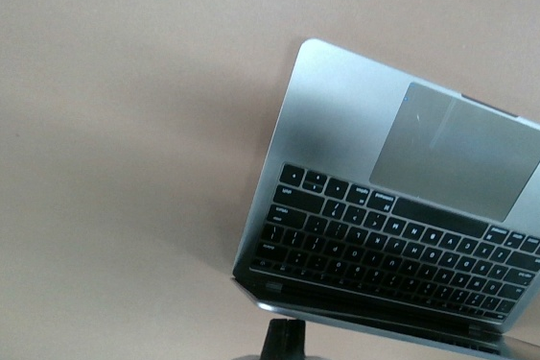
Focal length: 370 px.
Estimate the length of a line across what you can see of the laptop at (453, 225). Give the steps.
Physical size ~ 18.6 cm
Edges: (418, 342), (489, 106)
Size in the image = sqrt((489 - 418)**2 + (342 - 106)**2) = 246 px
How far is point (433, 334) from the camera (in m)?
0.292
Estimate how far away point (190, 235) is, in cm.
31.7
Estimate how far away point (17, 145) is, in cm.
27.1
